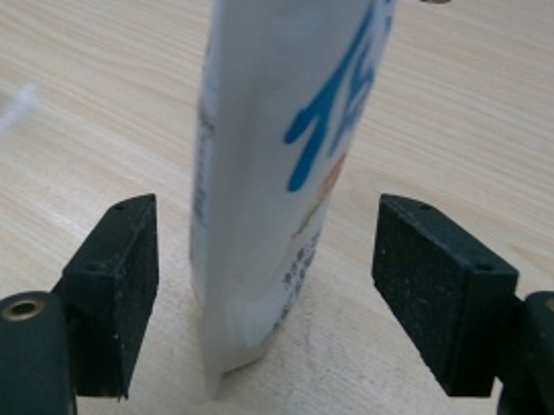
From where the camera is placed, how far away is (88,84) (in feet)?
0.792

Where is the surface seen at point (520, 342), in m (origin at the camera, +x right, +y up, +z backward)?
(0.036, -0.020, -0.071)

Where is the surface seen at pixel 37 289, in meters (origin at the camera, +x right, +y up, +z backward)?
(-0.092, -0.032, -0.162)

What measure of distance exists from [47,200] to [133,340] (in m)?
0.138

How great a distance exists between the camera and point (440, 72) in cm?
31.1

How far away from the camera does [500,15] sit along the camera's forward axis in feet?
1.269

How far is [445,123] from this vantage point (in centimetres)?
27.3

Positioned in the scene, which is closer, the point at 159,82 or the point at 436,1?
the point at 159,82

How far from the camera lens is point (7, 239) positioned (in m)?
0.172

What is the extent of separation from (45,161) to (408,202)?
17.3cm

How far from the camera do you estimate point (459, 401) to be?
167 mm

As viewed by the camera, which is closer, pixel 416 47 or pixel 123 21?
pixel 123 21

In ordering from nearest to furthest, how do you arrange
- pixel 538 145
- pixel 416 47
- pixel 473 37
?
pixel 538 145 → pixel 416 47 → pixel 473 37

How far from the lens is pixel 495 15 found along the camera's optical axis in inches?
15.19

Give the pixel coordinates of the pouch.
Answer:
[288, 127]

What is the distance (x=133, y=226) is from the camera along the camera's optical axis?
0.267 ft

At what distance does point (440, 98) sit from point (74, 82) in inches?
8.80

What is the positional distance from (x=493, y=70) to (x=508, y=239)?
0.155 metres
